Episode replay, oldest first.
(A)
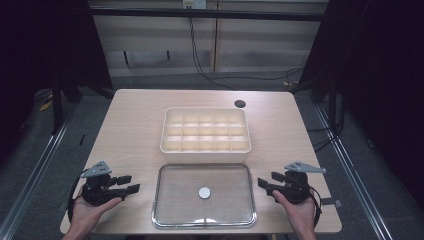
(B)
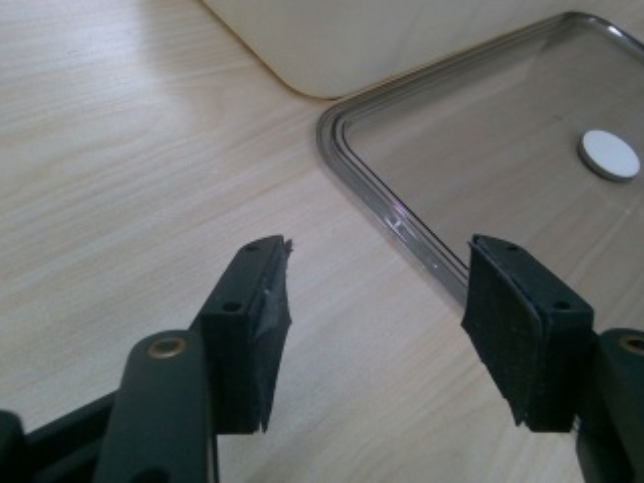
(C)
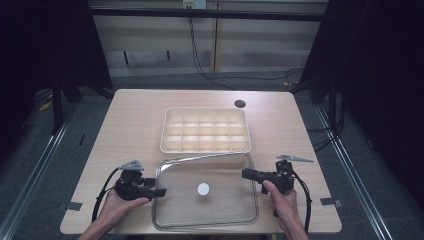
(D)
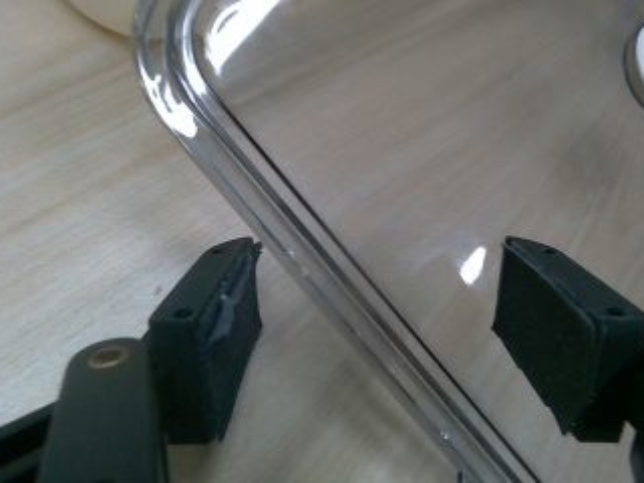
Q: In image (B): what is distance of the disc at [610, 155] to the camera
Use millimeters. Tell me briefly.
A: About 242mm from the camera.
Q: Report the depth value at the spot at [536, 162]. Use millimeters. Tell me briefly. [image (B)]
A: Around 235mm.
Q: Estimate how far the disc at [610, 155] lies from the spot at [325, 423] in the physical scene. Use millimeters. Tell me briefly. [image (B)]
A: About 220mm.
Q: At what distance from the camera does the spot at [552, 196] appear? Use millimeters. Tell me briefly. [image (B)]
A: The depth is 222mm.
